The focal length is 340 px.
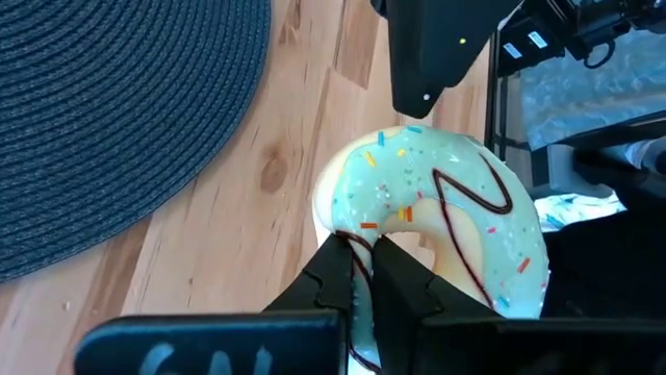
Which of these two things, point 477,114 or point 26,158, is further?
point 477,114

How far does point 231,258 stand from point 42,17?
16.0 centimetres

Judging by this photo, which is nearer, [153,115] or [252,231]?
[153,115]

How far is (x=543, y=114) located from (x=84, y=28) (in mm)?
2293

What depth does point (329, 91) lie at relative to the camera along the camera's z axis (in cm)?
27.1

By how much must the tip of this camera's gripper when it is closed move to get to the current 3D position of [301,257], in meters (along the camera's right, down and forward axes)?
(-0.034, 0.028, 0.130)

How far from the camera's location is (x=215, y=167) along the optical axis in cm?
21.1

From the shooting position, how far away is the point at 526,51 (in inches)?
23.82

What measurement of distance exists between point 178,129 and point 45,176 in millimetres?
68

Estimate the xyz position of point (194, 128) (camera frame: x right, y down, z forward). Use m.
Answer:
(-0.086, -0.038, 0.205)

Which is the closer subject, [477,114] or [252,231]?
[252,231]

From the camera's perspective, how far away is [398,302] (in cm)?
6.6

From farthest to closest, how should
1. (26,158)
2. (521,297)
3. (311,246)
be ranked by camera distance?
(311,246)
(26,158)
(521,297)

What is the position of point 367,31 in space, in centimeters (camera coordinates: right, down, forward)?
(2.9, -14.4, 30.4)

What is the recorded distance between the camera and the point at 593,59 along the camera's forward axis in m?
0.619

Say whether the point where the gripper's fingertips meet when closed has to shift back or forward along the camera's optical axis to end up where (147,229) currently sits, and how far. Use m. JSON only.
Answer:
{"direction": "forward", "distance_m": 0.076}

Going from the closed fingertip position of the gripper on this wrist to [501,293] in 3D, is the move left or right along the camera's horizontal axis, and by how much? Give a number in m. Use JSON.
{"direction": "right", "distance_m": 0.044}

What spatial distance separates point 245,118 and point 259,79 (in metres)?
0.031

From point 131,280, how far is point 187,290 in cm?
3.0

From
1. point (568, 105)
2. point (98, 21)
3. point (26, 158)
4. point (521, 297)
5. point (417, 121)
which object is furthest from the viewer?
point (568, 105)

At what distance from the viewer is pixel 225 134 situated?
0.709 feet

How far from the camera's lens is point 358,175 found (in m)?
0.104

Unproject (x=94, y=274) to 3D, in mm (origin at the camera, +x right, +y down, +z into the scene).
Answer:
(-122, 42, 169)

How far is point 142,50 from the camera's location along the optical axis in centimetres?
19.3

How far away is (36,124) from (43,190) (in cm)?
3.2

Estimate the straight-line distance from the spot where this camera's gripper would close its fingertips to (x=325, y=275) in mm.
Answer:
37

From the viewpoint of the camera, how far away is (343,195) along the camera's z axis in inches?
3.95
